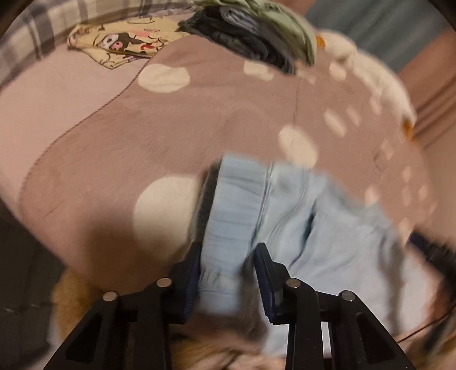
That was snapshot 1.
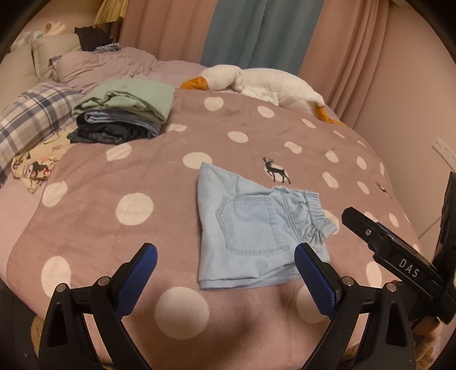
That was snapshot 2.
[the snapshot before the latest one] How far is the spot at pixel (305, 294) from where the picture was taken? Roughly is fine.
7 cm.
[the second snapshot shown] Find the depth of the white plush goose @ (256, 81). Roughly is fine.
72 cm.
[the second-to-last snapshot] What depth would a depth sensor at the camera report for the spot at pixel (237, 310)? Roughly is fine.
10 cm.
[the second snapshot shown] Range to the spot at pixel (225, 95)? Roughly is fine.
58 cm.
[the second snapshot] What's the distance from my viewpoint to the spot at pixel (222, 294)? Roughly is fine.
20 cm.
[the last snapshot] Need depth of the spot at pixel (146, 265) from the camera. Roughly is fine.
9 cm.
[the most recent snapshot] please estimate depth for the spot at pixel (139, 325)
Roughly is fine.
15 cm.
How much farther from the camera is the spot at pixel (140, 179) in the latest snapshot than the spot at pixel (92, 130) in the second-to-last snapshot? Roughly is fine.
18 cm.
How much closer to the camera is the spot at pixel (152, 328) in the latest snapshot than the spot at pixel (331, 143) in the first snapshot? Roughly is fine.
14 cm.
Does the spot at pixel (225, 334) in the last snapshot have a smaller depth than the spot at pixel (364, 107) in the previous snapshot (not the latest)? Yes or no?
Yes.
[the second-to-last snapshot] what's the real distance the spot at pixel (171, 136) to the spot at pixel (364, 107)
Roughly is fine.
63 cm.
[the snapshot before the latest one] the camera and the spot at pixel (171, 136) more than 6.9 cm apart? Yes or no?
Yes.
